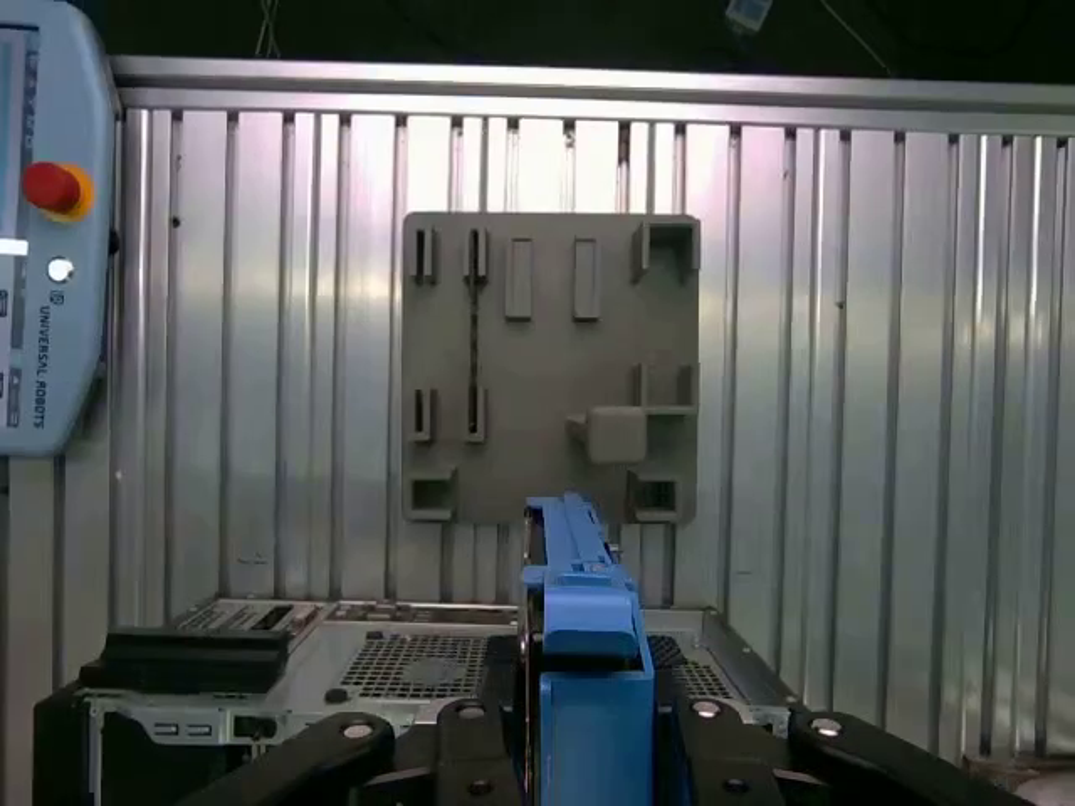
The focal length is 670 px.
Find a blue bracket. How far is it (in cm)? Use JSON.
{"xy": [595, 748], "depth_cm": 12.1}
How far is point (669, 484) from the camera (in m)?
0.464
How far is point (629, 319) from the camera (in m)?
0.467
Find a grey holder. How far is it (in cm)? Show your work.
Location: (550, 378)
Endpoints: (401, 367), (697, 370)
Apparent size = √((697 - 401)² + (370 - 367)²) = 296 px
Physical size ≈ 20.8 cm
Distance = focal length × physical size / apparent size = 670 × 20.8 / 296 = 47.1 cm
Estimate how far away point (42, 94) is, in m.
0.430
